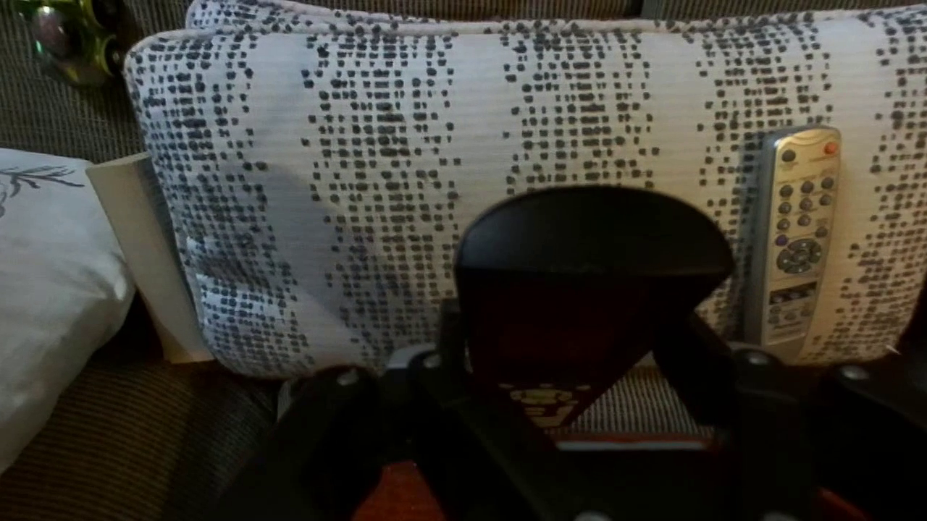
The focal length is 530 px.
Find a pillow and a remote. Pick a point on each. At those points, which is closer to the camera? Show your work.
Pillow: at (66, 286), depth ≈ 38.1 cm
Remote: at (799, 158), depth ≈ 31.3 cm
Compare the depths: 31.3 < 38.1
Closer to the camera: remote
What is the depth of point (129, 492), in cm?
38.4
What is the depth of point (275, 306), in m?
0.368
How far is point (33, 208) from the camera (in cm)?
40.9
